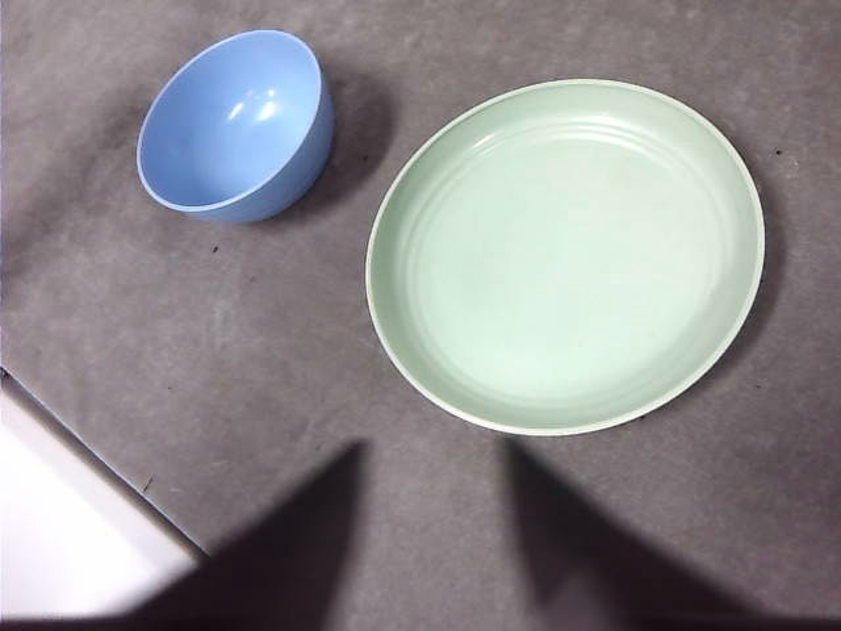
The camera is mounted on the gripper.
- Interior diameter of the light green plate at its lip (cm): 19.1cm
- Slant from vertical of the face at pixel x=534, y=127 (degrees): 58 deg
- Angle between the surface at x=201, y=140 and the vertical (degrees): 36 deg
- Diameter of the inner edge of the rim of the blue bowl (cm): 12.8cm
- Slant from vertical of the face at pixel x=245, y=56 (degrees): 22 deg
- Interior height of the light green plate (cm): 2.1cm
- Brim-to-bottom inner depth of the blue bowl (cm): 5.0cm
